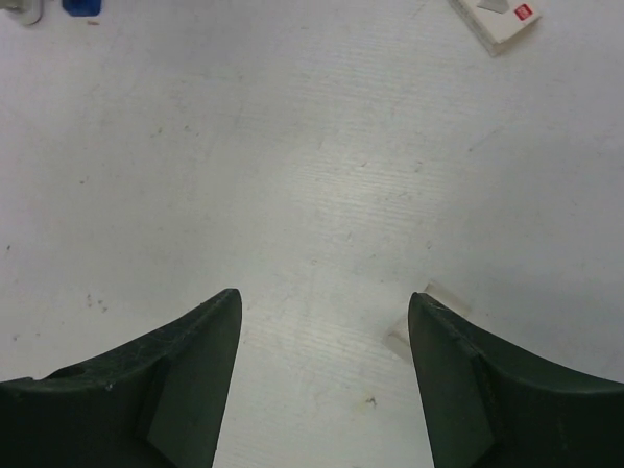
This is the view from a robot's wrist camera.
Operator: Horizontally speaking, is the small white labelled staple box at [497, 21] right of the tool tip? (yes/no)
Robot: Yes
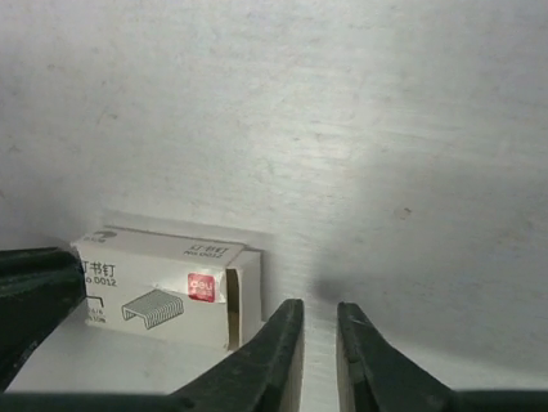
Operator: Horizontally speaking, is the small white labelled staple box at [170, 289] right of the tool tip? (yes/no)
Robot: No
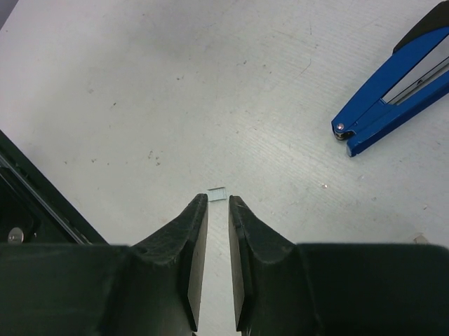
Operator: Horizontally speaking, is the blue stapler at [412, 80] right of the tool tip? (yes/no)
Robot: Yes
